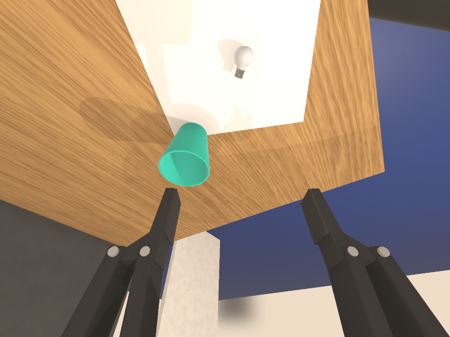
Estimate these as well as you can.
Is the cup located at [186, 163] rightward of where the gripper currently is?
No

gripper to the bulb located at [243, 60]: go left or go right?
Right

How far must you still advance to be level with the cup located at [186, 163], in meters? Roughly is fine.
Roughly 0.20 m

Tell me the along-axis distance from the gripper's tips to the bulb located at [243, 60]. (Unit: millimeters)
Roughly 231 mm

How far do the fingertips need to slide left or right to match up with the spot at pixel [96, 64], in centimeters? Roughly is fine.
22 cm to the left

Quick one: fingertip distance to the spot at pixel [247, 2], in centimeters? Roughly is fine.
Roughly 27 cm

